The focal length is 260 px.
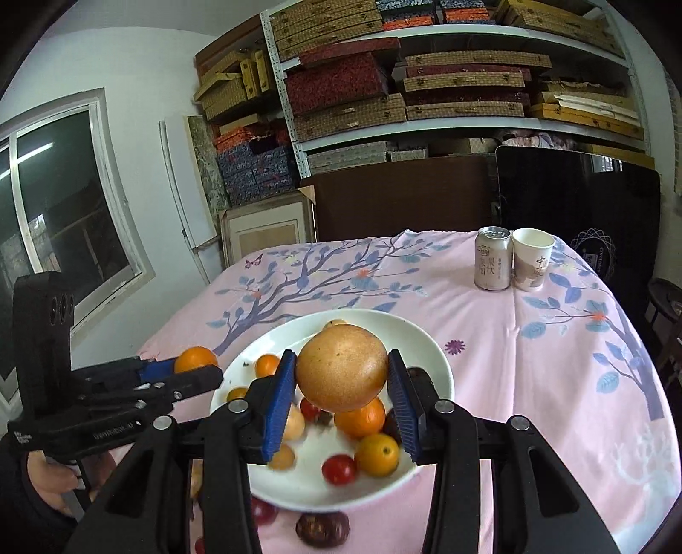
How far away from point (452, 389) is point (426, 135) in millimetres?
1230

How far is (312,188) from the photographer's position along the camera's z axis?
1.217 m

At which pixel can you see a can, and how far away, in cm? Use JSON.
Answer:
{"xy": [492, 258], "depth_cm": 34.7}

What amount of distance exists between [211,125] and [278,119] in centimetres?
47.9

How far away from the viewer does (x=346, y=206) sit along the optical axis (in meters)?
1.217

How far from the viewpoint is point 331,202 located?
4.052 ft

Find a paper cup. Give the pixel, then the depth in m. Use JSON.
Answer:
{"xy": [531, 260], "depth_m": 0.313}

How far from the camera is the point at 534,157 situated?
0.727m

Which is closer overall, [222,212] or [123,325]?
[123,325]

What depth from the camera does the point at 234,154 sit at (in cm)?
136.5

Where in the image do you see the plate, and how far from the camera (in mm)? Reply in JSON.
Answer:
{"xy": [434, 353], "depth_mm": 260}

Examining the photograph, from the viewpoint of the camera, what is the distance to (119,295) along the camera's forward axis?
0.979 metres

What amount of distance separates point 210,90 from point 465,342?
70.69 inches

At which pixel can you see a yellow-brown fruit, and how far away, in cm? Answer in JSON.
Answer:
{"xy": [341, 366], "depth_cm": 11.0}

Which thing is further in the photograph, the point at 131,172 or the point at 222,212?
the point at 222,212

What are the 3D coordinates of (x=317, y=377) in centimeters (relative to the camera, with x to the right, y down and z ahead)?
(-1.1, 3.8, 11.0)

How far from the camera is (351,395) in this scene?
109 millimetres

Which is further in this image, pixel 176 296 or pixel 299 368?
pixel 176 296

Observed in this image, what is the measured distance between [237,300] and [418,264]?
38.2 centimetres

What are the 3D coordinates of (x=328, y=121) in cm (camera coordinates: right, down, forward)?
(-6.8, -78.5, 103.3)

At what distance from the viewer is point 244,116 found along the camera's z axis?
4.462ft
